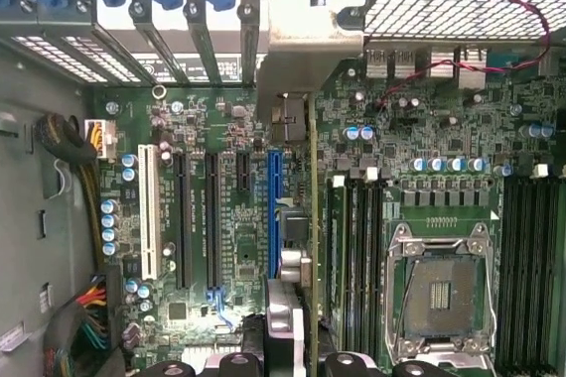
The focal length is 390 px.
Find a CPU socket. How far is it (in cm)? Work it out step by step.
Position in the image: (438, 297)
Endpoints: (385, 296), (492, 296)
Apparent size = 492 - 385 = 107 px
Physical size: about 7.5 cm
Depth = focal length * physical size / apparent size = 390 * 7.5 / 107 = 27.3 cm
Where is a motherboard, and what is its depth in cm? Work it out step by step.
Position in the image: (438, 191)
Endpoints: (103, 229), (559, 238)
Apparent size = sqrt((559 - 103)^2 + (238 - 229)^2) = 456 px
Physical size: about 30.7 cm
Depth = focal length * physical size / apparent size = 390 * 30.7 / 456 = 26.3 cm
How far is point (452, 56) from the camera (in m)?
0.229
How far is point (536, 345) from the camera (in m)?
0.276
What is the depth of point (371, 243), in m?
0.264
